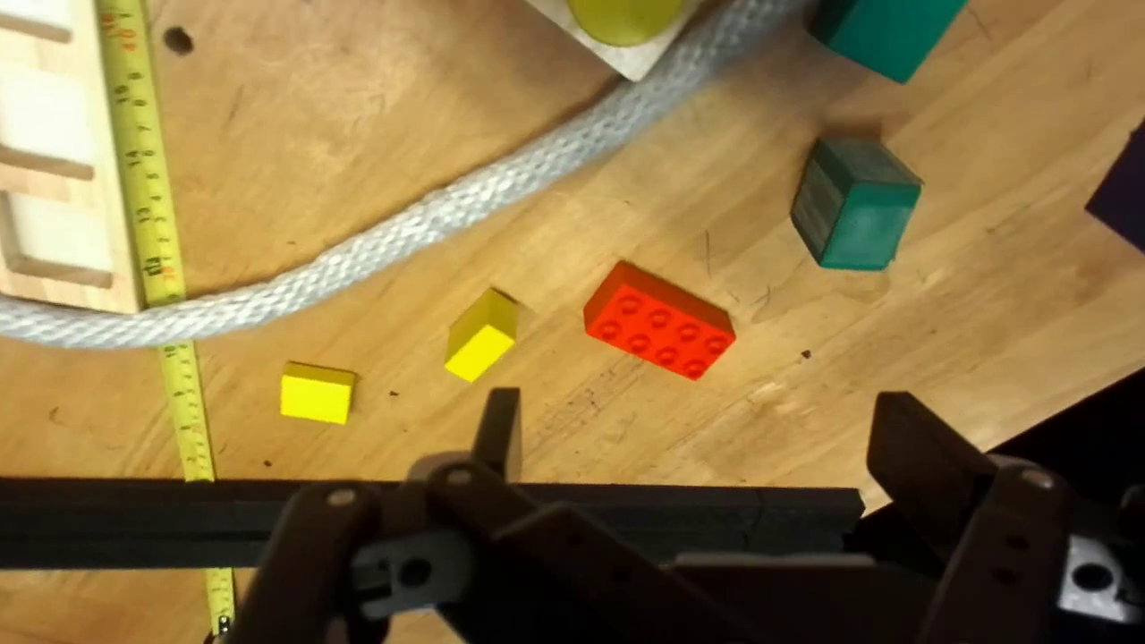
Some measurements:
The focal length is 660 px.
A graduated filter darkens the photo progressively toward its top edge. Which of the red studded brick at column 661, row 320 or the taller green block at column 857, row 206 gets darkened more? The taller green block.
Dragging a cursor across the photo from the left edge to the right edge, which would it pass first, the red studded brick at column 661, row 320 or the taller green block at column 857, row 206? The red studded brick.
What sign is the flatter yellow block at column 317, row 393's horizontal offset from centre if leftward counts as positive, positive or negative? Positive.
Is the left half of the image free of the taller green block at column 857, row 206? Yes.
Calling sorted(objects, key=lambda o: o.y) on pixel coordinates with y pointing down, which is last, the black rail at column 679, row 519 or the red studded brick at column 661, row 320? The black rail.
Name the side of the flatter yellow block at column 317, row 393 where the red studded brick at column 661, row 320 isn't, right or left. Left.
